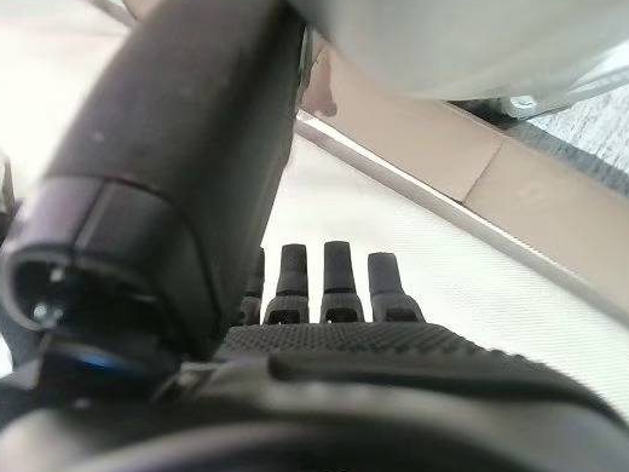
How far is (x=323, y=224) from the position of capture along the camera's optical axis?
30.1 cm

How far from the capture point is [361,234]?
30.0 cm

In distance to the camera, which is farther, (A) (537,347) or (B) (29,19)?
(B) (29,19)

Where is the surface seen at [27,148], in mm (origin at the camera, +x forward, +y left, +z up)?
(350, 291, 89)

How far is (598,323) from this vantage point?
282 mm

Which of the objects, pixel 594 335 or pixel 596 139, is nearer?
pixel 594 335

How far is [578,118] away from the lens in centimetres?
50.2

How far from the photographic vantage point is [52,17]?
398mm

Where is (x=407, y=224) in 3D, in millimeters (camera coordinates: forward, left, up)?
(314, -77, 10)

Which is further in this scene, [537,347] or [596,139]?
[596,139]

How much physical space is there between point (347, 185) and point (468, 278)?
0.410 ft

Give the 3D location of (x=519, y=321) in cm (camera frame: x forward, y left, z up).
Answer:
(27.3, -14.5, -6.1)

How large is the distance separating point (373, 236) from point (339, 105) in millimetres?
192

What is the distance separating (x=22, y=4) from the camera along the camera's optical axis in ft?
1.311

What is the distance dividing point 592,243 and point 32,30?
613 mm

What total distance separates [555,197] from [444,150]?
0.351 ft

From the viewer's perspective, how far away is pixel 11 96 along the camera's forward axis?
360mm

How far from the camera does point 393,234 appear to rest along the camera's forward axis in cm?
30.5

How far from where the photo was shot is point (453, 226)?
320 millimetres

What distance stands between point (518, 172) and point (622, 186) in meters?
0.255

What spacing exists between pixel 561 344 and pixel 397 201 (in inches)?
6.18
